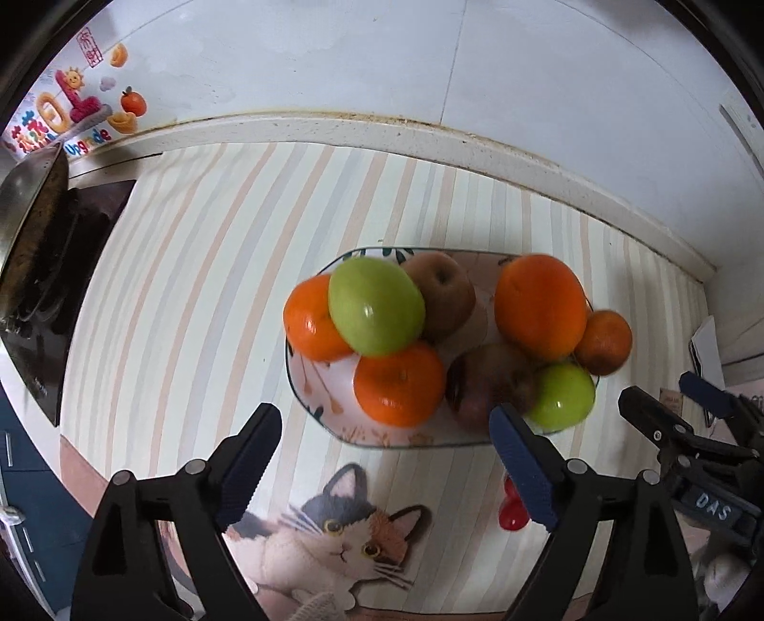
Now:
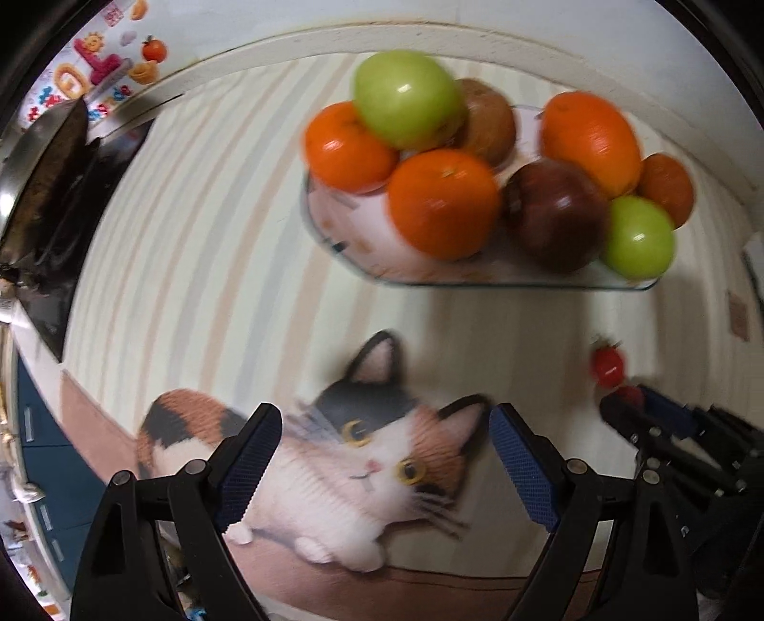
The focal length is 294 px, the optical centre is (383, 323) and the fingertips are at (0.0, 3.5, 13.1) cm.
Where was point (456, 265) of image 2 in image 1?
[405, 429]
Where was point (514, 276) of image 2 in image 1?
[449, 437]
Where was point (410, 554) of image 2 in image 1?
[374, 599]
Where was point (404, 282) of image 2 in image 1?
[364, 445]
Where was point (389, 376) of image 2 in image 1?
[355, 493]
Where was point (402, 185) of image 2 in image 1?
[365, 379]
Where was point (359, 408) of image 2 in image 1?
[335, 511]
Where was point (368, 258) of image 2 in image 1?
[338, 421]
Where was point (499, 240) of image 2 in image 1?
[442, 408]
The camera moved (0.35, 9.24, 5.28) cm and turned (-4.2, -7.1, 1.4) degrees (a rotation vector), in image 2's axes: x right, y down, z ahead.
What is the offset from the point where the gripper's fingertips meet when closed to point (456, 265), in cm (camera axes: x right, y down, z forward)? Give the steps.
Same point in image 1: (405, 429)
Lens distortion: small
With the camera's turn undone = (405, 429) rotated by (4.2, 7.1, -1.4) degrees = (444, 406)
Shift in y = 406 - 265 = 141 px
Pixels from centre = 406 - 323 = 83 px
Depth = (focal length * move down - pixels from centre * move ahead) / shift = (294 * 9.24 - 83 * 5.28) / 141 = (2716.56 - 438.24) / 141 = 2278.32 / 141 = 16.2 cm
Right of the camera: about 4.2 cm
Down from the camera: about -3.3 cm
Offset = (right, down, depth) - fingertips = (4.2, -3.3, 16.2) - (0.0, 3.5, 13.1) = (4.2, -6.8, 3.1) cm
Is that point where the fingertips would close? no
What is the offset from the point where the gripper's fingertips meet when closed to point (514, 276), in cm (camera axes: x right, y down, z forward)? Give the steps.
Same point in image 1: (449, 437)
Lens distortion: too large to triangulate
Depth: about 15.0 cm
Right of the camera: about 7.2 cm
Down from the camera: about -2.6 cm
Offset = (right, down, depth) - fingertips = (7.2, -2.6, 15.0) - (0.0, 3.5, 13.1) = (7.2, -6.1, 1.9) cm
Is that point where the fingertips would close? no
